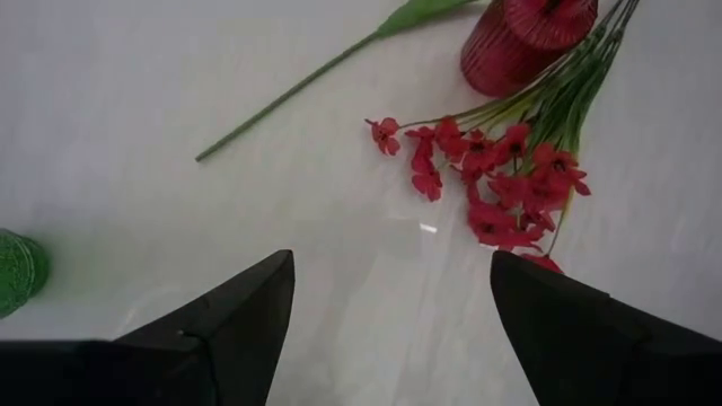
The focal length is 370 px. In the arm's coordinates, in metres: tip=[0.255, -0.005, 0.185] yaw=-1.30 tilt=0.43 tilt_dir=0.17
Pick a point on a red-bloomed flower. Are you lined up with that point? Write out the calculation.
Red-bloomed flower: at (385, 130)
Going straight down, the gripper lands at: (366, 248)
Gap right in the image ≈ 0.012 m
Gap up in the image ≈ 0.089 m
Image right, in the arm's axes = (cos(yaw), sin(yaw)) = (cos(-1.30), sin(-1.30)) = (0.267, -0.964)
Image up, in the arm's axes = (-sin(yaw), cos(yaw)) = (0.964, 0.267)
Move = gap right × image right + gap up × image up = 0.012 × (0.267, -0.964) + 0.089 × (0.964, 0.267) = (0.089, 0.012) m
Goal = tip + move = (0.255, -0.005) + (0.089, 0.012) = (0.344, 0.007) m
Length of the move = √(0.089² + 0.012²) = 0.090 m
Lined up (within 0.02 m)? 0.090 ≥ 0.02, so no
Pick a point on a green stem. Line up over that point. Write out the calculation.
Green stem: at (369, 38)
Going straight down, the gripper lands at: (366, 248)
Gap right in the image ≈ 0.001 m
Gap up in the image ≈ 0.170 m
Image right, in the arm's axes = (cos(yaw), sin(yaw)) = (cos(-1.30), sin(-1.30)) = (0.267, -0.964)
Image up, in the arm's axes = (-sin(yaw), cos(yaw)) = (0.964, 0.267)
Move = gap right × image right + gap up × image up = 0.001 × (0.267, -0.964) + 0.170 × (0.964, 0.267) = (0.164, 0.044) m
Goal = tip + move = (0.255, -0.005) + (0.164, 0.044) = (0.419, 0.039) m
Length of the move = √(0.164² + 0.044²) = 0.170 m
Lined up already (within 0.02 m)? 0.170 ≥ 0.02, so no
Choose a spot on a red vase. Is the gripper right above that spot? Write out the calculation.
Red vase: at (527, 29)
Going straight down, the gripper lands at: (366, 248)
Gap right in the image ≈ 0.090 m
Gap up in the image ≈ 0.131 m
Image right, in the arm's axes = (cos(yaw), sin(yaw)) = (cos(-1.30), sin(-1.30)) = (0.267, -0.964)
Image up, in the arm's axes = (-sin(yaw), cos(yaw)) = (0.964, 0.267)
Move = gap right × image right + gap up × image up = 0.090 × (0.267, -0.964) + 0.131 × (0.964, 0.267) = (0.150, -0.052) m
Goal = tip + move = (0.255, -0.005) + (0.150, -0.052) = (0.405, -0.057) m
Length of the move = √(0.150² + (-0.052)²) = 0.159 m
Lined up (within 0.02 m)? 0.159 ≥ 0.02, so no
